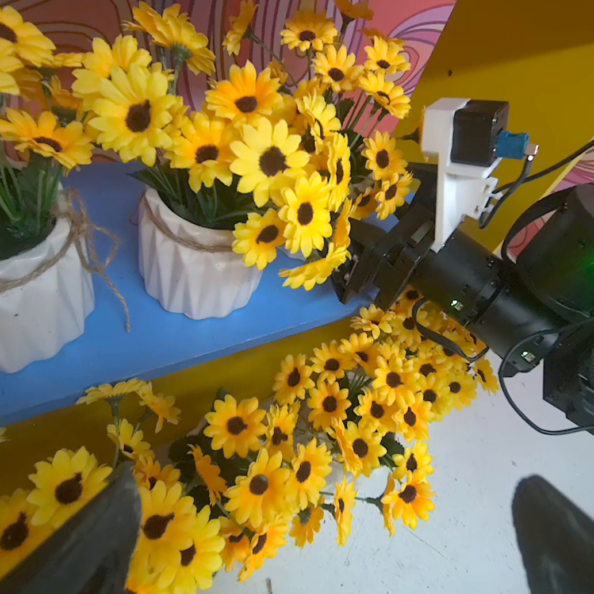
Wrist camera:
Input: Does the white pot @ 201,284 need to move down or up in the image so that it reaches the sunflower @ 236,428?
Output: Down
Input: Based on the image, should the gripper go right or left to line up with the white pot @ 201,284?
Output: Left
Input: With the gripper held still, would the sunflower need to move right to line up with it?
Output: Yes
